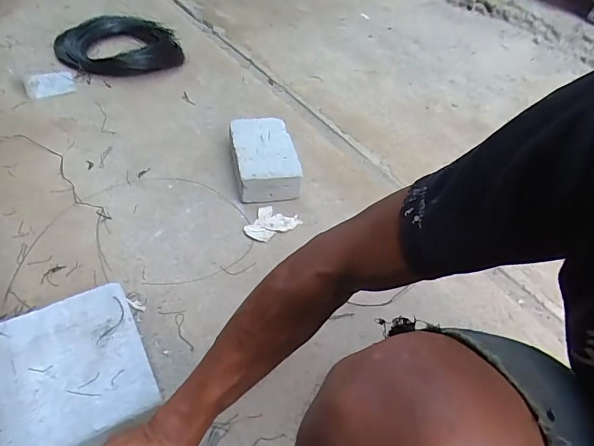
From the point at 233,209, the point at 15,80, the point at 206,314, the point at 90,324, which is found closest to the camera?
the point at 90,324

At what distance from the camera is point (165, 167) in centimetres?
84.6

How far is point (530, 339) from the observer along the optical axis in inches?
26.70

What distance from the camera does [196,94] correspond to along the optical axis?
1.081 meters

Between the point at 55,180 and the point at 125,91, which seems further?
the point at 125,91

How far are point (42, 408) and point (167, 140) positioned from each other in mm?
620

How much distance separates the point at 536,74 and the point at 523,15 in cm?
28.4

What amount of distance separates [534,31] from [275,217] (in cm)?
118.5

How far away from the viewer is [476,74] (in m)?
1.283

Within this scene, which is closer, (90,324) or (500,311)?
(90,324)

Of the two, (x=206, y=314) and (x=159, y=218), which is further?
(x=159, y=218)

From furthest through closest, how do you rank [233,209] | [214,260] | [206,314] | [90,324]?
[233,209] → [214,260] → [206,314] → [90,324]

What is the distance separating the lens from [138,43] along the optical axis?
3.973 ft

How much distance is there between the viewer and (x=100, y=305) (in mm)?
550

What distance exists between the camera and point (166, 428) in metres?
0.392

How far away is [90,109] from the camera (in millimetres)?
969

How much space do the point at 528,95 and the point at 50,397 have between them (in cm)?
135.0

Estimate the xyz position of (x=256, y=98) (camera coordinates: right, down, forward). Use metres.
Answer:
(-0.111, -0.336, 1.089)

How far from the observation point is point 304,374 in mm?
591

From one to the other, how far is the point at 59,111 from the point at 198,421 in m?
0.862

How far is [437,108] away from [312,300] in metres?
0.916

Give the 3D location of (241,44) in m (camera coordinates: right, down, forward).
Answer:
(-0.179, -0.574, 1.300)

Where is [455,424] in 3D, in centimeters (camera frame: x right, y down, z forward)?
(6.9, 8.8, 18.2)
